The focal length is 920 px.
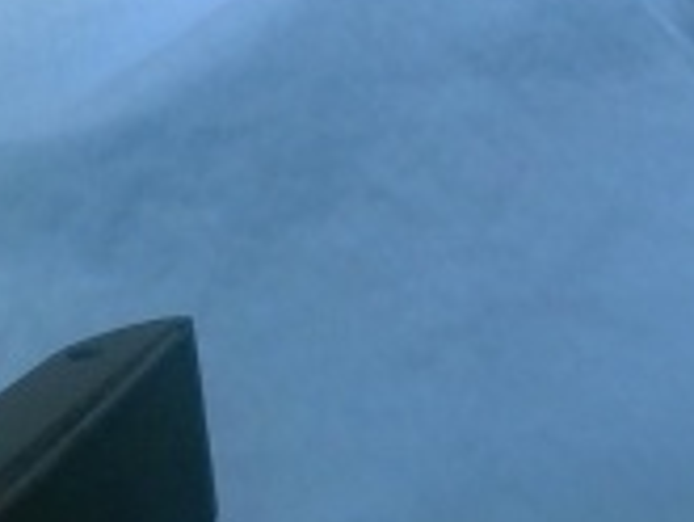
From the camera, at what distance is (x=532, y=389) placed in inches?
5.85

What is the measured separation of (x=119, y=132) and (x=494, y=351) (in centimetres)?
7.4

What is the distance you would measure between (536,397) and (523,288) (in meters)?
0.020

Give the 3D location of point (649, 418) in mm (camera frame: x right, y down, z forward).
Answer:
(49, 26, 142)

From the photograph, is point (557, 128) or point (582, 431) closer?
point (582, 431)

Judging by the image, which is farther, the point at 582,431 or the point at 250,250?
the point at 250,250

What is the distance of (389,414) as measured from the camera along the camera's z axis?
151mm

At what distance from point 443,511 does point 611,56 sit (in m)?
0.091

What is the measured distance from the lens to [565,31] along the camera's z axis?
0.567 feet

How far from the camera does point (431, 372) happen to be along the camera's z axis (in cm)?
15.3

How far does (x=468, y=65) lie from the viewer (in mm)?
170

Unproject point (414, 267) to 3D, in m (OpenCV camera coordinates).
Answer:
(0.012, 0.001, 0.160)

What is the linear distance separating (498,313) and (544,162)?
30mm

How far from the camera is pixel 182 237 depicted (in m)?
0.166

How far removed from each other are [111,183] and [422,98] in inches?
2.17

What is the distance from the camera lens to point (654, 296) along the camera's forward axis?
0.153 metres

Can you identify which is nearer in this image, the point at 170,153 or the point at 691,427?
the point at 691,427

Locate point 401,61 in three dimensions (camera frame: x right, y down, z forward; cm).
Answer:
(1.0, -3.6, 16.9)

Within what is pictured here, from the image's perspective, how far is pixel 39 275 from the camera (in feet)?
0.542

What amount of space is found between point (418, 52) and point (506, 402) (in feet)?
0.216

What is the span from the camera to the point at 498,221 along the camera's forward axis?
161 millimetres
